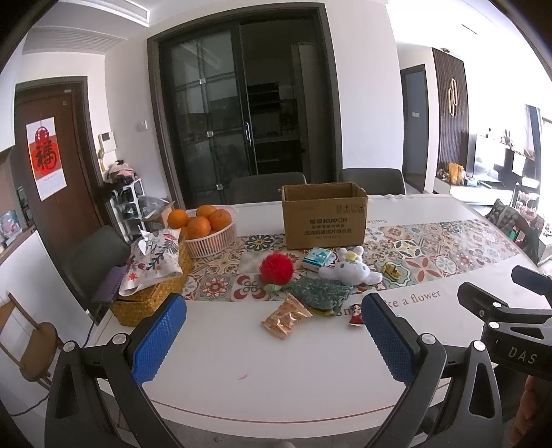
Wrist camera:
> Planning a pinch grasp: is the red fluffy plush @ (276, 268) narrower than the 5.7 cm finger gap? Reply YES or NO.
NO
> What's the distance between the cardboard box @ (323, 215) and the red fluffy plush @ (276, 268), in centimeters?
Roughly 19.5 cm.
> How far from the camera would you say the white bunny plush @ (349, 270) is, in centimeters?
Estimated at 44.2 cm.
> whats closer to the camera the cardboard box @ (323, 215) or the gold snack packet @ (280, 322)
The nearer one is the gold snack packet.
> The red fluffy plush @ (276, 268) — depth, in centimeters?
45.6 cm, roughly.
